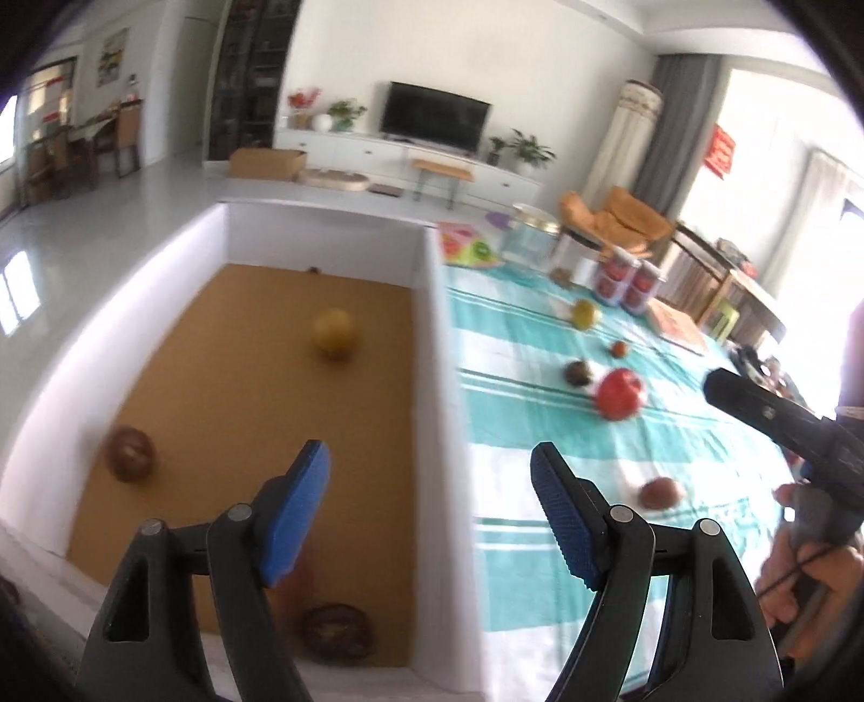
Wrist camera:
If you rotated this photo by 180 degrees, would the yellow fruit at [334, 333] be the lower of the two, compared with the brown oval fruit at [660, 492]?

Yes.

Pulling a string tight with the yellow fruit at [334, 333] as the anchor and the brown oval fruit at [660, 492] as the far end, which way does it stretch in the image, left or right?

Right.

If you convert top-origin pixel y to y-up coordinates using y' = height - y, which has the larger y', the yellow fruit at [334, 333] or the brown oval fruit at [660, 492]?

The yellow fruit.

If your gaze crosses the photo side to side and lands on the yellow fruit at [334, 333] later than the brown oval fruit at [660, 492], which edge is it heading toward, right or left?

Left.

